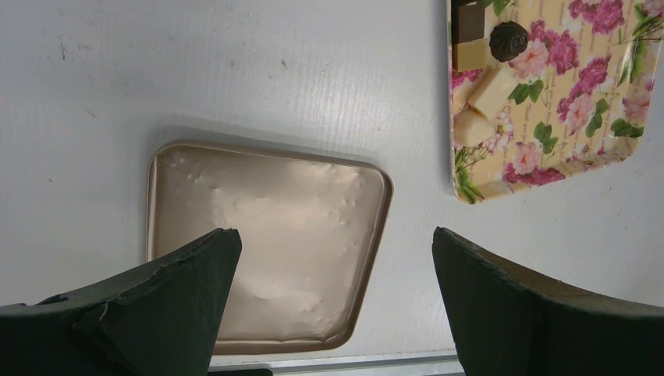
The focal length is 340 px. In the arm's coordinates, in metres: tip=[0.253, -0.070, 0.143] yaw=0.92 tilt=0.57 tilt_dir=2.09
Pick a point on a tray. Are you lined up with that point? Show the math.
Tray: pixel (303, 203)
Spot straight below the gripper: (296, 160)
Error right in the picture ~ 0.004 m
Error up in the picture ~ -0.036 m
Picture right, in the arm's axes = (cos(yaw), sin(yaw)) = (cos(0.92), sin(0.92)) = (0.606, 0.796)
Picture up, in the arm's axes = (-sin(yaw), cos(yaw)) = (-0.796, 0.606)
Move = error right * picture right + error up * picture up = 0.004 * (0.606, 0.796) + (-0.036) * (-0.796, 0.606) = (0.031, -0.019) m
Goal = tip + move = (0.253, -0.070) + (0.031, -0.019) = (0.284, -0.089) m
Distance to move = sqrt(0.031**2 + (-0.019)**2) = 0.036 m
Lined up (within 0.02 m)? 0.036 >= 0.02, so no
